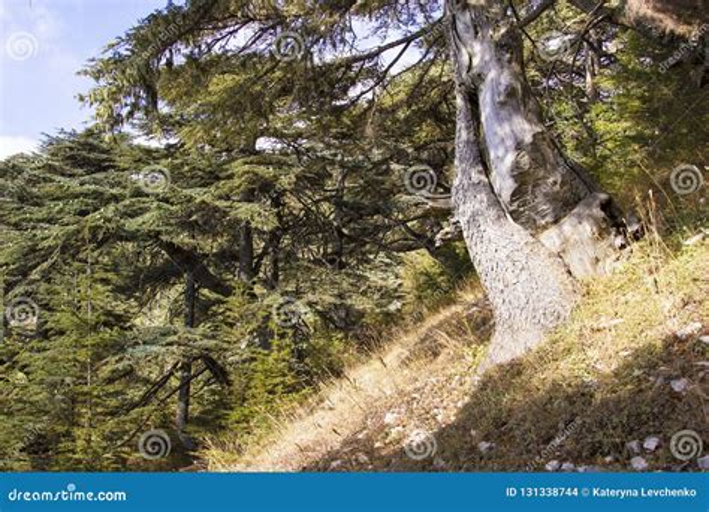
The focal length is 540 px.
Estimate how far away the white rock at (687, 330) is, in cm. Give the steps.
Edge pixels: (676, 335), (702, 324)
Real size ≈ 22.8 cm
Size in pixels = √((702 - 676)² + (335 - 324)²) = 28 px
Depth = focal length × real size / size in pixels = 540 × 22.8 / 28 = 439.7 cm
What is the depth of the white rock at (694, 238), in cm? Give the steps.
Edge pixels: (682, 245), (705, 233)
Real size ≈ 25.6 cm
Size in pixels = √((705 - 682)² + (245 - 233)²) = 26 px
Depth = focal length × real size / size in pixels = 540 × 25.6 / 26 = 531.7 cm
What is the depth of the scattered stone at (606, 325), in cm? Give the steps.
Edge pixels: (593, 329), (623, 320)
Real size ≈ 28.9 cm
Size in pixels = √((623 - 593)² + (329 - 320)²) = 31 px
Depth = focal length × real size / size in pixels = 540 × 28.9 / 31 = 503.4 cm
